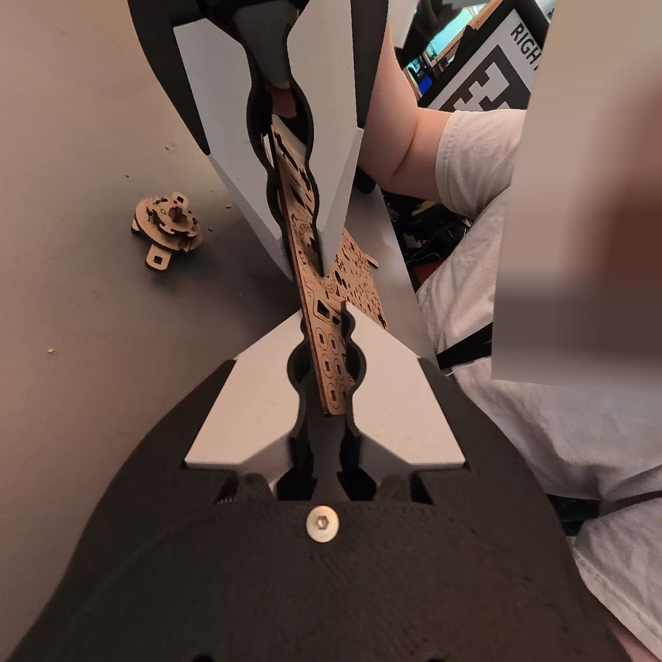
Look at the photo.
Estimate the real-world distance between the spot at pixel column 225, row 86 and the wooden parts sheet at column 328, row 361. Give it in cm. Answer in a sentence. The spot at pixel column 225, row 86 and the wooden parts sheet at column 328, row 361 sit about 11.5 centimetres from each other.
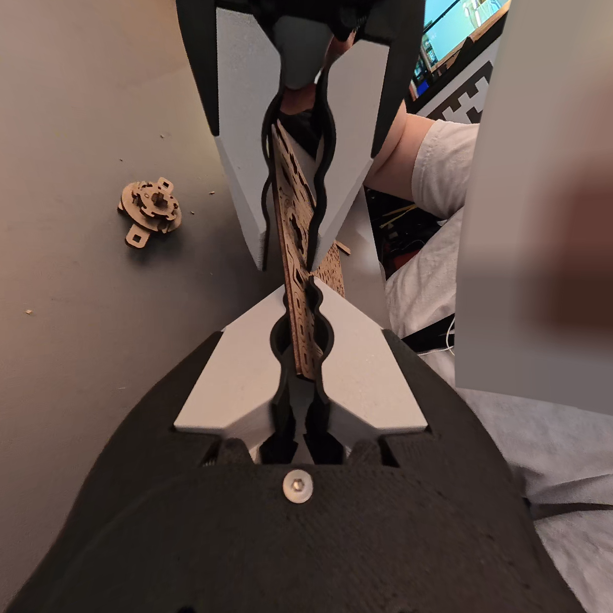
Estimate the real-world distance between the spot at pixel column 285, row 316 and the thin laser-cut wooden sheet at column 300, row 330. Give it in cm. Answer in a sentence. The spot at pixel column 285, row 316 and the thin laser-cut wooden sheet at column 300, row 330 sit about 1.2 centimetres from each other.
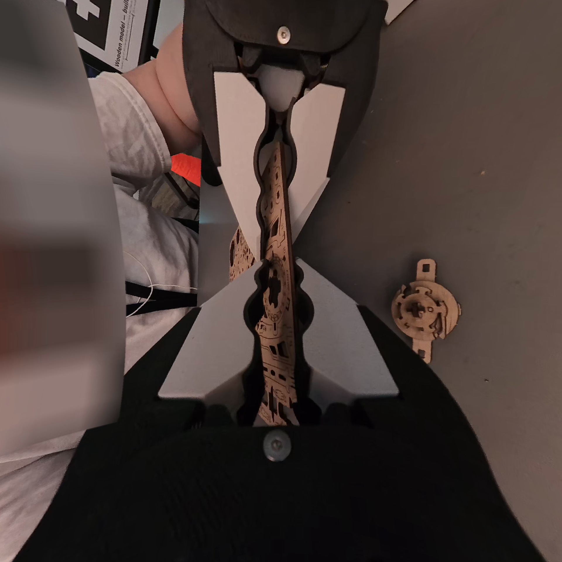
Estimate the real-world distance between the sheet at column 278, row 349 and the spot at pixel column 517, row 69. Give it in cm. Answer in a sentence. The sheet at column 278, row 349 and the spot at pixel column 517, row 69 sit about 18.5 centimetres from each other.
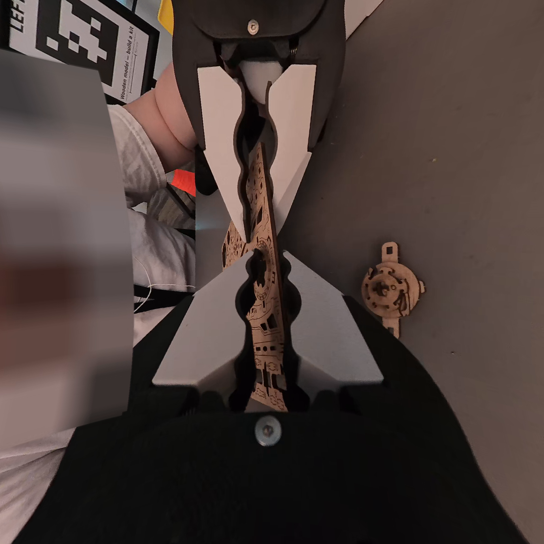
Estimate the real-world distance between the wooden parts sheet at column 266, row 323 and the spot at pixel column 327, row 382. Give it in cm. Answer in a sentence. The wooden parts sheet at column 266, row 323 and the spot at pixel column 327, row 382 sit about 7.7 centimetres from each other.
